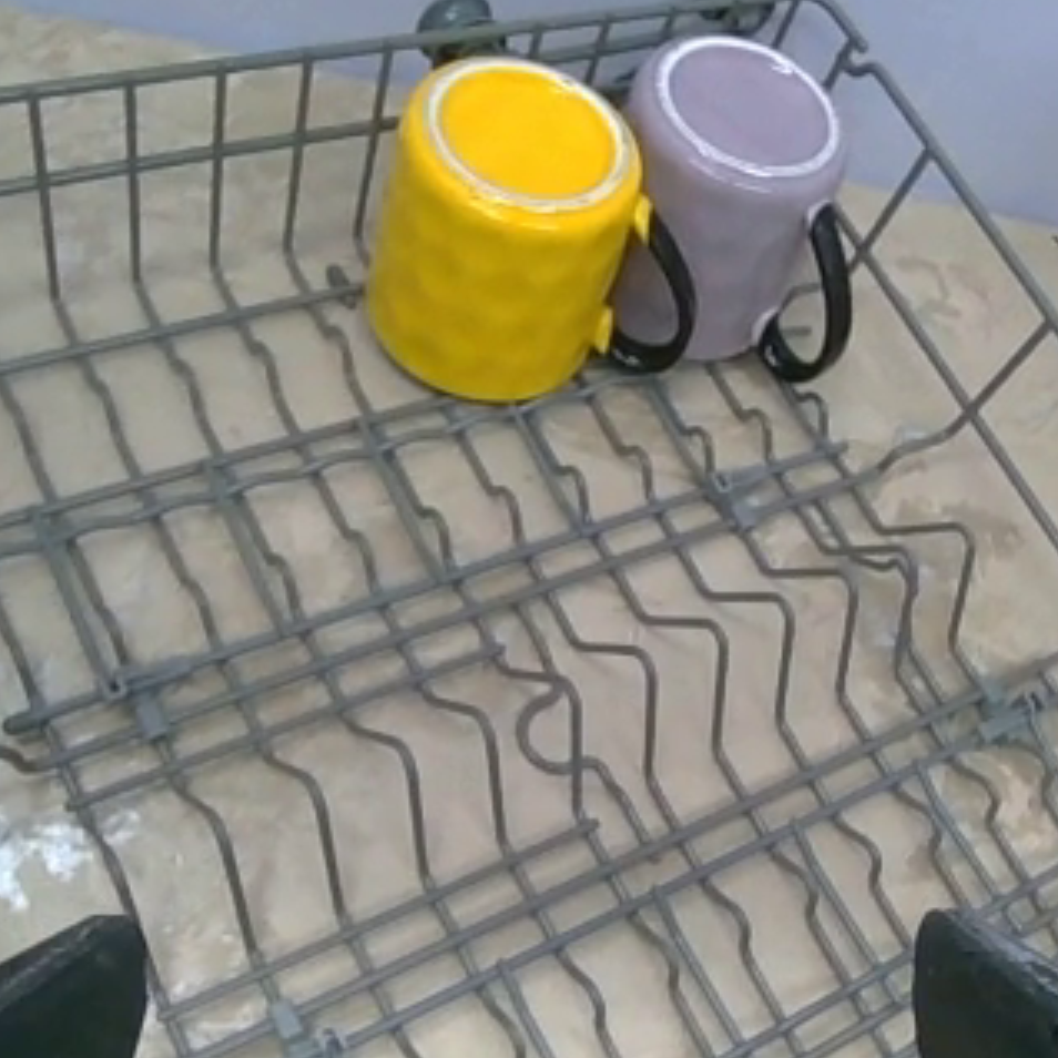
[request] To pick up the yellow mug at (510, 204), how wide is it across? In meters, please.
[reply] About 0.096 meters.
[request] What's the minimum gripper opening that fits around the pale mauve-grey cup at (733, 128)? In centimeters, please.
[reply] About 6.3 centimeters.
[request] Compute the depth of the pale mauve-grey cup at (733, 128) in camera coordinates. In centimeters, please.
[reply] About 45.7 centimeters.
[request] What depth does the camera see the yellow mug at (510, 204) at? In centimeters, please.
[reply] About 41.1 centimeters.
